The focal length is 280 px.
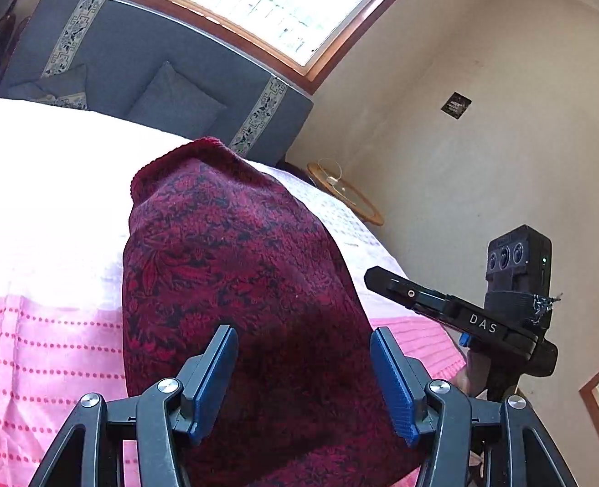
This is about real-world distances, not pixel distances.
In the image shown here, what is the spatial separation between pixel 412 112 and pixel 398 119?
12.1 centimetres

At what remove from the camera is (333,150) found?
1.951 meters

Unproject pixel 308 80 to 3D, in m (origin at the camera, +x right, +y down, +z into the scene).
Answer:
(0.051, -1.005, 1.514)

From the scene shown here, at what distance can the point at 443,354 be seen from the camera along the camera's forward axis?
1.845ft

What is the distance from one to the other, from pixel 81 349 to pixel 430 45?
2.434 metres

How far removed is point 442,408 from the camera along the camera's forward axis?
61 millimetres

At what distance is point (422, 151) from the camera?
1729 mm

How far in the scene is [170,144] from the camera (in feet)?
1.667

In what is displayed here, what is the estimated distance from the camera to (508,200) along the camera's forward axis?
1309 millimetres

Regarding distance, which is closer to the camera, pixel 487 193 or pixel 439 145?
pixel 487 193

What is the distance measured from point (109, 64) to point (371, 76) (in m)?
1.586

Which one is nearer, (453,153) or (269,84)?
(269,84)

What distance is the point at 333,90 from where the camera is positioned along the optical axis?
1.615 m

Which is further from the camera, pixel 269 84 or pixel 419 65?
pixel 419 65

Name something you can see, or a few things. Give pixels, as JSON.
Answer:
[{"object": "dark red patterned knit", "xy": [233, 277]}, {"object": "bedspread", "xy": [28, 204]}]

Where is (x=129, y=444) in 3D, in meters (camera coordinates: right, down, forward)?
(-0.120, 0.138, 0.130)

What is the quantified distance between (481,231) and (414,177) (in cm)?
58.9

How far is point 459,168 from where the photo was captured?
1545 millimetres
